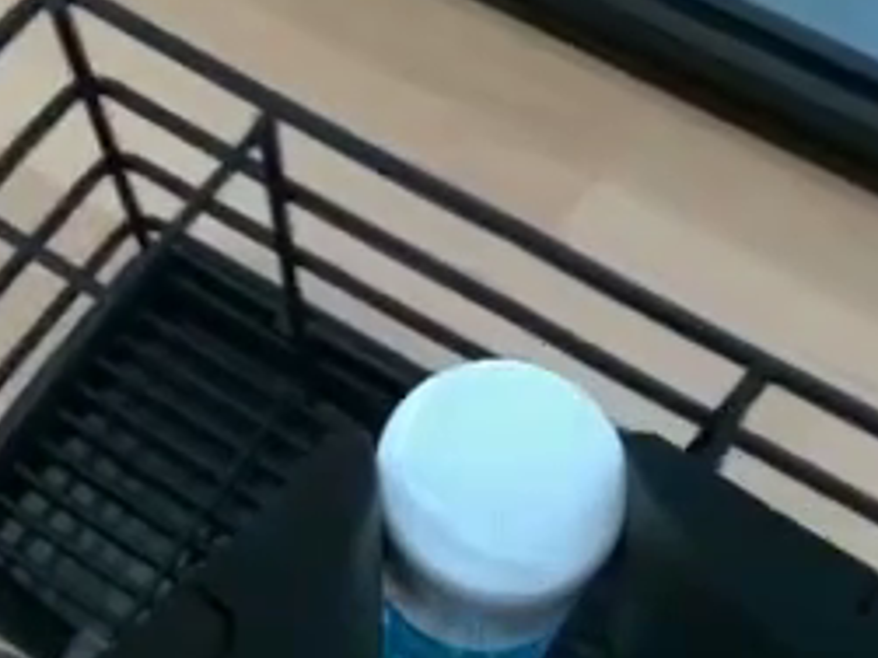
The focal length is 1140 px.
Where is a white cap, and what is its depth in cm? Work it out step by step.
Location: (501, 446)
Opposite edges: (501, 362), (501, 603)
Size in pixels = 603 − 362 = 241 px
True size ≈ 2.2 cm
Distance = focal length × true size / size in pixels = 1140 × 2.2 / 241 = 10.4 cm
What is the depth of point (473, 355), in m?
0.240
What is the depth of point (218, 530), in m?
0.223
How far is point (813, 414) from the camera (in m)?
0.241
